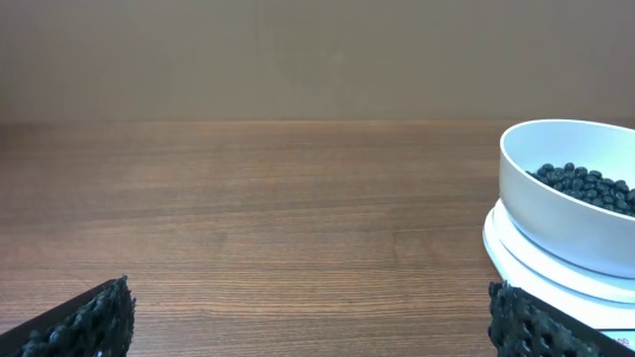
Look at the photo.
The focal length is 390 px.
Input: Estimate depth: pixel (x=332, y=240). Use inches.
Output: 14.7 inches.
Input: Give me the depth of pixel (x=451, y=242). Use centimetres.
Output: 37.2 centimetres.
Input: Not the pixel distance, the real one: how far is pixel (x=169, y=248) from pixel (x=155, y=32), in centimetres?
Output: 35.2 centimetres.
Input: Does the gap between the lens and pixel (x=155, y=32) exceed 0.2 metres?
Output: Yes.
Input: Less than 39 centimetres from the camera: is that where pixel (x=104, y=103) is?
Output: No.
